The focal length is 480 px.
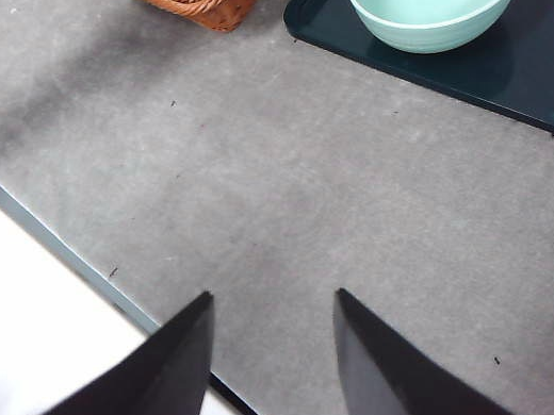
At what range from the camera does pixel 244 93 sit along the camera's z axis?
40.9 centimetres

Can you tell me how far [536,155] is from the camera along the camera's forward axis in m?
0.312

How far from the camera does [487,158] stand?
0.321 metres

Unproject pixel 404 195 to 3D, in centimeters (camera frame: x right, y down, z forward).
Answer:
(8.7, -0.8, 32.9)

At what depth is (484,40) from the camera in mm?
354

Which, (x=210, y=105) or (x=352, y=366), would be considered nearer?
(x=352, y=366)

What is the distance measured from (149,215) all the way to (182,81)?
0.436ft

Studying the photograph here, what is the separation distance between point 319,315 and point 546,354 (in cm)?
12.9

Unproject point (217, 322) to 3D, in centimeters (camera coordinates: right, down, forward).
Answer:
(-4.1, 8.0, 33.4)

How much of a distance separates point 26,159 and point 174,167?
166 mm

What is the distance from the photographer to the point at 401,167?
1.107 feet

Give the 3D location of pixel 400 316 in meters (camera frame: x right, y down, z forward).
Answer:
(0.076, 0.067, 0.300)

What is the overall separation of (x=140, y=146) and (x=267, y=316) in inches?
7.75

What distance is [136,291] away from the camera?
1.196 feet

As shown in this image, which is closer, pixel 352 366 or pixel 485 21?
pixel 352 366

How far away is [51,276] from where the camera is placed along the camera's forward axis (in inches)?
15.55

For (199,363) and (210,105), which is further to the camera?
(210,105)

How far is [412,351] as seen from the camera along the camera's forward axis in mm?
90

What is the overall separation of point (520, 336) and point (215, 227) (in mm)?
212

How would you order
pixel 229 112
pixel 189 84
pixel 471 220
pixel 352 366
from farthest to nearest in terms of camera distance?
pixel 189 84
pixel 229 112
pixel 471 220
pixel 352 366

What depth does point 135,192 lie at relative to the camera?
0.403 meters

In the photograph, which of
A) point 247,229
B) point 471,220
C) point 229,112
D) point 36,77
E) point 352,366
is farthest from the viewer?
point 36,77

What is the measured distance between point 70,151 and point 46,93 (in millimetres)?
92
